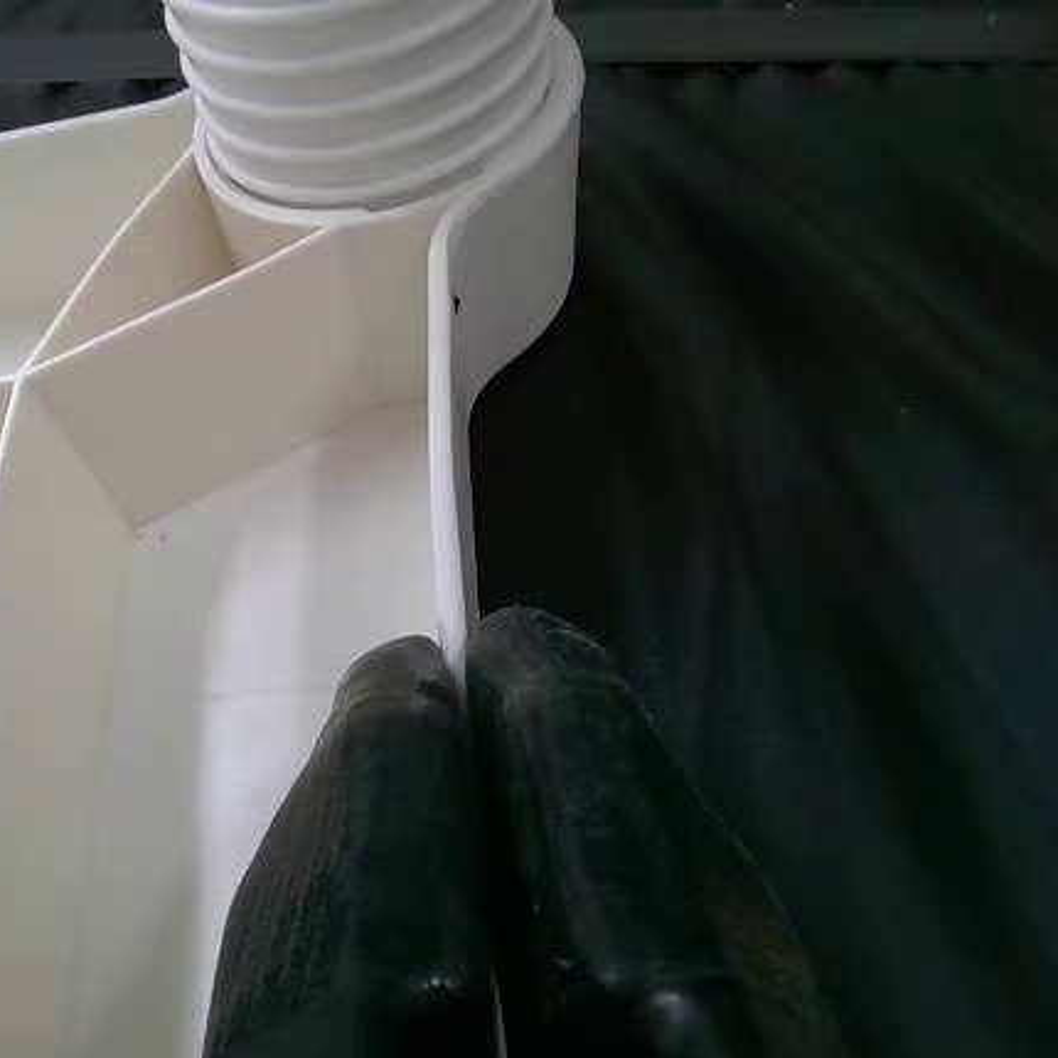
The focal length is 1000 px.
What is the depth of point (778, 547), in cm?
14.1
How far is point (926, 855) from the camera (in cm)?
11.5
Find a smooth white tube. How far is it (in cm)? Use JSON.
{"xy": [338, 104], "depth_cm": 13.3}
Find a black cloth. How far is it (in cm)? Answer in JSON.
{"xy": [820, 453], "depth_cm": 14.8}
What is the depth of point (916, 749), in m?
0.121
